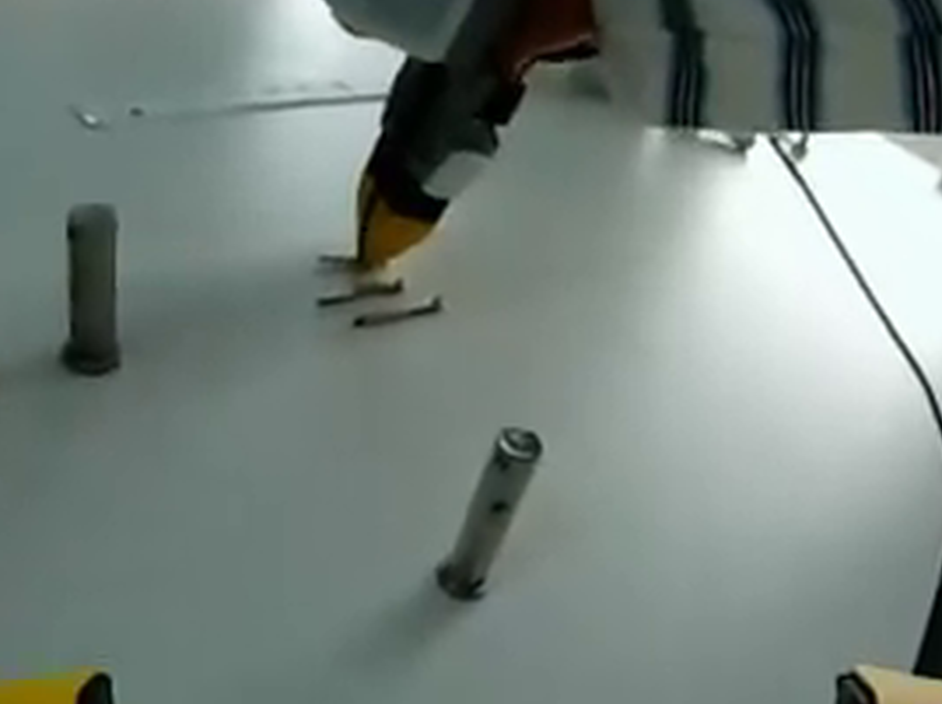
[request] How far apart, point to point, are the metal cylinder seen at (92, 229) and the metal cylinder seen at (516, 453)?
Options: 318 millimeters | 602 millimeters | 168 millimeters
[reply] 168 millimeters
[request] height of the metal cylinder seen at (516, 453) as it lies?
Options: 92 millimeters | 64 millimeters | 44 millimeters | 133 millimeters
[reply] 64 millimeters
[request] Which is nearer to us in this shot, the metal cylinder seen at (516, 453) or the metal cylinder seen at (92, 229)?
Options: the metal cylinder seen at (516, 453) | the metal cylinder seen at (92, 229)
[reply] the metal cylinder seen at (516, 453)
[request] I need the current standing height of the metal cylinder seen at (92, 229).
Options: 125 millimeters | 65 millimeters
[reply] 65 millimeters
